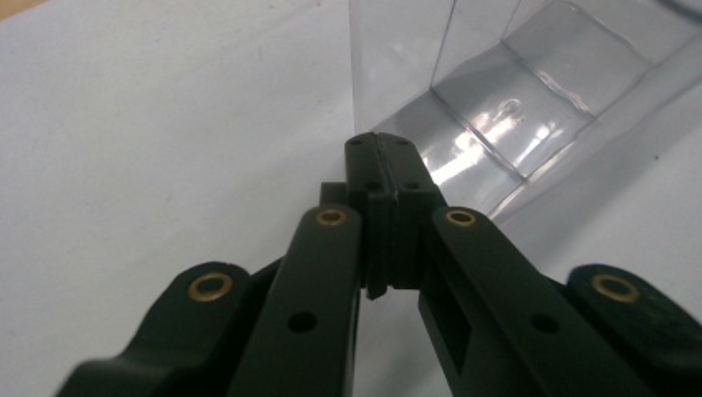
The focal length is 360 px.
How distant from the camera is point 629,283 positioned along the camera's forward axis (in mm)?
64

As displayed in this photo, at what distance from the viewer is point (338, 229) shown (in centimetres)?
7.8

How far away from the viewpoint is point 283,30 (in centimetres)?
16.3

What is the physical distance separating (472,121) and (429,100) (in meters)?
0.019

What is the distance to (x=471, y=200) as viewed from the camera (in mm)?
126

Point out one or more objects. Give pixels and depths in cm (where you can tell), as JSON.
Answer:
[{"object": "clear box", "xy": [505, 108]}, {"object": "smooth worktop", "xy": [166, 133], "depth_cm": 14.6}]

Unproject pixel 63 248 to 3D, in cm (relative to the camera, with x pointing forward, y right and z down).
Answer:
(13.0, -10.5, 1.8)

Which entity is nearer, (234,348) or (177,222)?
(234,348)

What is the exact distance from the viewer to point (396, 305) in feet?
0.394

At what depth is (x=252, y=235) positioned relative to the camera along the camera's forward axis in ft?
0.426

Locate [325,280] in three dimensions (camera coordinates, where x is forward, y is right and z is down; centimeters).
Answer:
(6.3, -0.5, 1.4)

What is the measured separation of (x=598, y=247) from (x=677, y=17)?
0.117 metres

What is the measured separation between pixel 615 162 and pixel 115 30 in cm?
22.1

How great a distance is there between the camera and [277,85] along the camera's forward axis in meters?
0.152

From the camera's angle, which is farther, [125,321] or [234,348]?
[125,321]

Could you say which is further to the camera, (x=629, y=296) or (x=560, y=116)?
(x=560, y=116)

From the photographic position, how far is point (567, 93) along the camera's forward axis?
5.79 inches

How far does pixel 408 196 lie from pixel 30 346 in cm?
13.4
